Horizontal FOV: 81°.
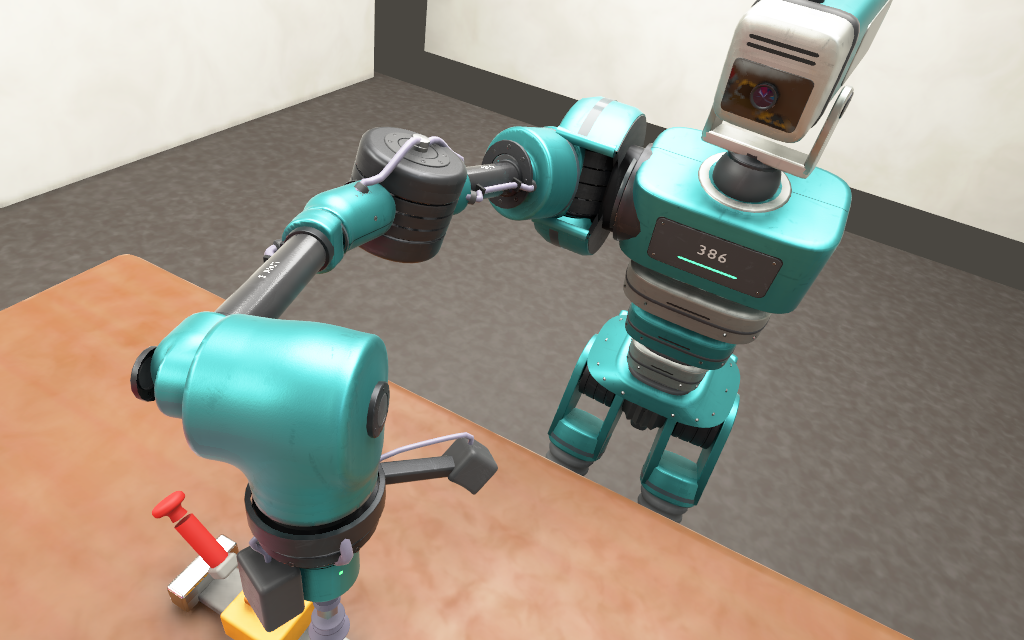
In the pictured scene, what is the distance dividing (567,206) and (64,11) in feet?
8.857

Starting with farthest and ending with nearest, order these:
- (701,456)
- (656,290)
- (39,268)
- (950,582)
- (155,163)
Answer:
(155,163)
(39,268)
(950,582)
(701,456)
(656,290)

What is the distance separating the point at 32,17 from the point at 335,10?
1.757 metres

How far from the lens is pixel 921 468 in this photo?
82.93 inches

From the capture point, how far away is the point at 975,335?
2.847 meters

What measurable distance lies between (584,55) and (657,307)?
4.102 meters

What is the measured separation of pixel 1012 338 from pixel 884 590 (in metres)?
1.906

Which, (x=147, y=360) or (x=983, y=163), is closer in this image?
(x=147, y=360)

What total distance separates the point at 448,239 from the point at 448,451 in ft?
8.087

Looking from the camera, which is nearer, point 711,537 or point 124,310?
point 124,310

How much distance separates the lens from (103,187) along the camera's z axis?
2.663m

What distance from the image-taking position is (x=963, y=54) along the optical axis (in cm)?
345.4

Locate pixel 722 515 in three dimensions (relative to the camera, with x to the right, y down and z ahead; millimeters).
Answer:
(638, 593, 1819)

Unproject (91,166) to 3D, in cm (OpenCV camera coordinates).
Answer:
(-189.1, -69.0, 269.9)

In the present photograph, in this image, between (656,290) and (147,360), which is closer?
(147,360)

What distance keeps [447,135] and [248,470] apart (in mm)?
3634

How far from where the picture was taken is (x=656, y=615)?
0.580m

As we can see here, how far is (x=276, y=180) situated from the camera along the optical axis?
2.945 meters

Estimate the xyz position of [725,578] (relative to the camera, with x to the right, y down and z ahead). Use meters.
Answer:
(0.221, 0.268, 0.622)

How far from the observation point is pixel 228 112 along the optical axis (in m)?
3.260

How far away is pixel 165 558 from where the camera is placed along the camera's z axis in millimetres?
549

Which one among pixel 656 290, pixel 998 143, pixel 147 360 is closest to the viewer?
pixel 147 360

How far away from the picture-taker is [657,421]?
101.0cm
